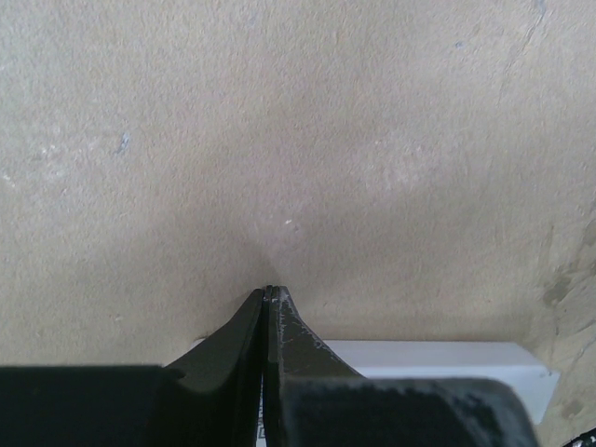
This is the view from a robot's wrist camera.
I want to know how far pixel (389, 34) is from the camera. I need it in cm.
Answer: Around 13.2 cm
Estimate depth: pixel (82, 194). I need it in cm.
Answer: Around 12.5 cm
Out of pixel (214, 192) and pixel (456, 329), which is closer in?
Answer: Pixel (214, 192)
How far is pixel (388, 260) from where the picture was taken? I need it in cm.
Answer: Around 15.9 cm
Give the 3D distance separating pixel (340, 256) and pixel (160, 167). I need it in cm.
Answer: Around 7.2 cm
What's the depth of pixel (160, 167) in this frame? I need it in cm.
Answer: Around 12.8 cm
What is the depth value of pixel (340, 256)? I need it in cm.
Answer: Around 15.3 cm
